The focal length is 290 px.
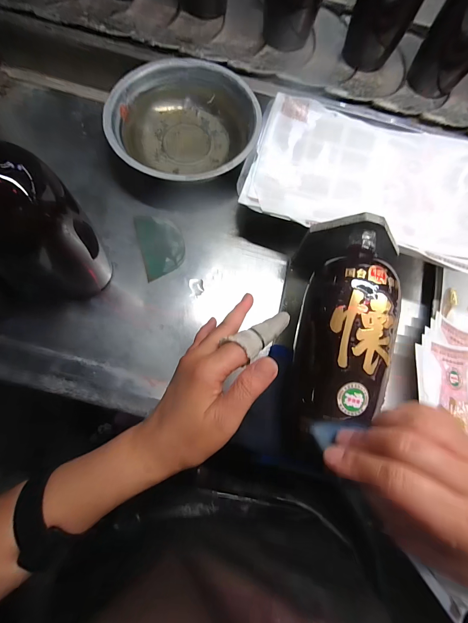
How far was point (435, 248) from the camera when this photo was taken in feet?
1.127

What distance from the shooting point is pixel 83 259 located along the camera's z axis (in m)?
0.325

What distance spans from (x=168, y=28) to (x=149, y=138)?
0.708ft

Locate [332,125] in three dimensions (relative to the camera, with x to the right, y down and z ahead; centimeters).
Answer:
(13.6, -25.6, 39.3)

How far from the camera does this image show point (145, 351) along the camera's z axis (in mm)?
352

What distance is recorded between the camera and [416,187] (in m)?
0.373

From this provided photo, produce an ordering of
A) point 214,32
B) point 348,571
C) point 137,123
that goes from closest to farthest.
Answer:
point 348,571, point 137,123, point 214,32

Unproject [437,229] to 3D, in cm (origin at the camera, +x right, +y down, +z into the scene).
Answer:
(25.2, -10.1, 35.4)

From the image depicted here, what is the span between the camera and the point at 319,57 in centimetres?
47.4

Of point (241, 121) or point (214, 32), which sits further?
point (214, 32)

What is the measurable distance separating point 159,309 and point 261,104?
319 millimetres

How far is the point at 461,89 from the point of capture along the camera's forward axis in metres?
0.474

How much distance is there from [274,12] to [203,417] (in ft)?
1.941

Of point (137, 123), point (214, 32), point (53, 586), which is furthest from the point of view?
point (214, 32)

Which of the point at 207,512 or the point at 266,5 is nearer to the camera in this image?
the point at 207,512

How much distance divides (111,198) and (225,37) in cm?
34.0

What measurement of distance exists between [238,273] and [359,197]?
18.2cm

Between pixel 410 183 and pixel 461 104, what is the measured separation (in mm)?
237

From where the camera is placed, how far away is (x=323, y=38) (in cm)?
48.6

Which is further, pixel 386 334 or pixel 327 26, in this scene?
pixel 327 26

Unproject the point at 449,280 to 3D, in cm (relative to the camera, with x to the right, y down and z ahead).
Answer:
(29.8, -4.3, 39.5)

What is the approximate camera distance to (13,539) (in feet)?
0.705

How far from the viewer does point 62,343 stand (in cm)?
34.7
